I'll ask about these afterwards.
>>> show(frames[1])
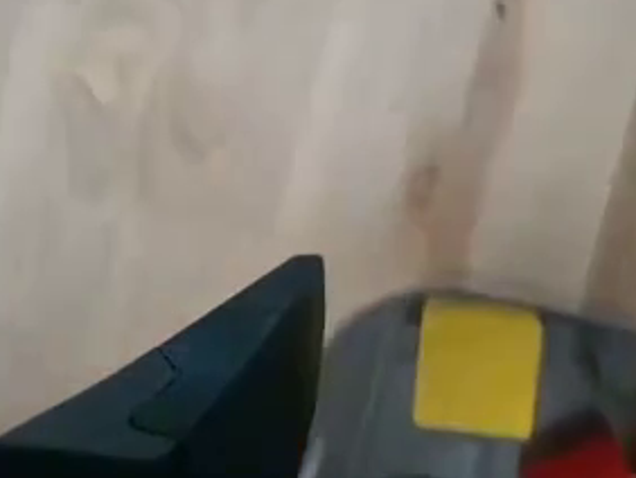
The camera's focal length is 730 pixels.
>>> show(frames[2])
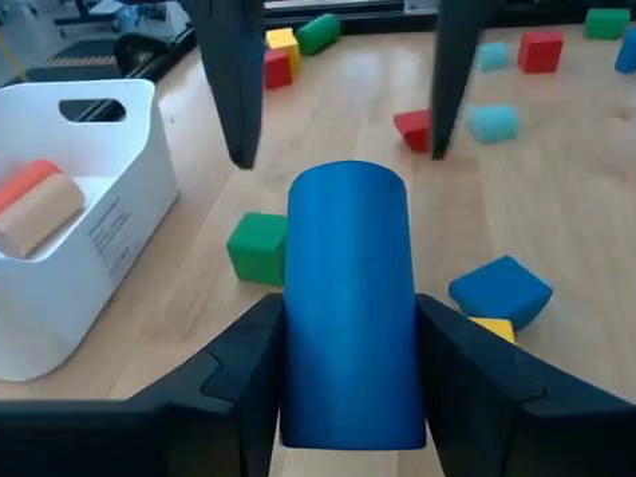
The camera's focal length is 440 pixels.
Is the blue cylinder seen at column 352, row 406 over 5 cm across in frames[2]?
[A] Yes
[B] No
B
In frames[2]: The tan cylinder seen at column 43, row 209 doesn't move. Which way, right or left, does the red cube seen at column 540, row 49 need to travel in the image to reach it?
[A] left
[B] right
A
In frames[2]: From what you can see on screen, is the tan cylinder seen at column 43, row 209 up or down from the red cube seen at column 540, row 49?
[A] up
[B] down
B
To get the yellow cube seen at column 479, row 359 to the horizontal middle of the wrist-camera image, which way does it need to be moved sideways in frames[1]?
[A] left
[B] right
A
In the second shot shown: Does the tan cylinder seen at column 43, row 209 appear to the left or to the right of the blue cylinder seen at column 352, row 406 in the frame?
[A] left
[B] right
A
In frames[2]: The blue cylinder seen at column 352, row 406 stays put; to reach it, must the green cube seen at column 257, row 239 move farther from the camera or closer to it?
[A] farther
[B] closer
B
